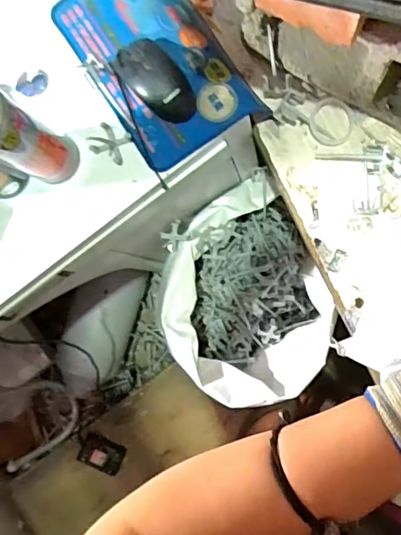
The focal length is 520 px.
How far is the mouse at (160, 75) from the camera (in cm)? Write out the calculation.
Endpoints: (123, 47), (194, 115)
Actual size: about 12.1 cm
Size in pixels = sqrt((194 - 123)^2 + (115 - 47)^2) = 98 px
Depth = focal length * actual size / size in pixels = 520 * 12.1 / 98 = 64.2 cm
